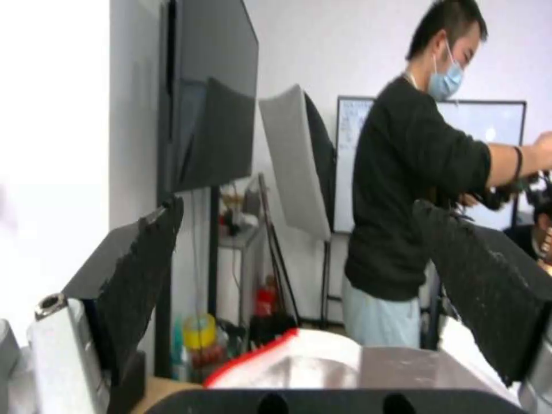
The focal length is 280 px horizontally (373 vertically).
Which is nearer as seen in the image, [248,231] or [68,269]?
[68,269]

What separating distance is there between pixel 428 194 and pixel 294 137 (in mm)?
816

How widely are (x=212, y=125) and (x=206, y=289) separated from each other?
2.345ft

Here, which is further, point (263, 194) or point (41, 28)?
point (263, 194)

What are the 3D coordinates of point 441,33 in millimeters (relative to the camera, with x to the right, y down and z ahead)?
(612, -479, 1020)

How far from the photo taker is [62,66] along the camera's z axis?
0.729 metres

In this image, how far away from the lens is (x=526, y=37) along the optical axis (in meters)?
2.541

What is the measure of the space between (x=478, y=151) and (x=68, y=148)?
3.906 ft

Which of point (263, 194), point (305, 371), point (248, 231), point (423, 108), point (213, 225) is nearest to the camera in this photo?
point (305, 371)

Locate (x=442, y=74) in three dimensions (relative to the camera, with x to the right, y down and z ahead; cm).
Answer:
(63.3, -37.7, 105.2)

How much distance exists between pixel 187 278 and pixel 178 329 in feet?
0.510

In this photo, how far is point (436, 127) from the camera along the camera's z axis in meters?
0.922

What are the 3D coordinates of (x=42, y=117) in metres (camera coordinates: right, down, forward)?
(-0.624, -0.180, 0.749)

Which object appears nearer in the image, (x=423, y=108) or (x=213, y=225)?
(x=423, y=108)

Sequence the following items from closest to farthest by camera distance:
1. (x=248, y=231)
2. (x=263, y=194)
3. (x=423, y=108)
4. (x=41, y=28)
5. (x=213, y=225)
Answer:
(x=41, y=28), (x=423, y=108), (x=213, y=225), (x=248, y=231), (x=263, y=194)

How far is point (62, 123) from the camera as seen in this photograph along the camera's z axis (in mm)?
744

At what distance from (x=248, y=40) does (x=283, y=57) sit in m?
1.677

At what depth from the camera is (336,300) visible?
8.808ft

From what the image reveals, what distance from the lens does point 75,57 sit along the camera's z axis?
0.722 metres

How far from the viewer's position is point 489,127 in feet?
8.175

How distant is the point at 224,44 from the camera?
96.2 cm

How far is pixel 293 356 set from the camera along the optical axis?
380 mm

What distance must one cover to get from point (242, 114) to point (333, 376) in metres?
1.054
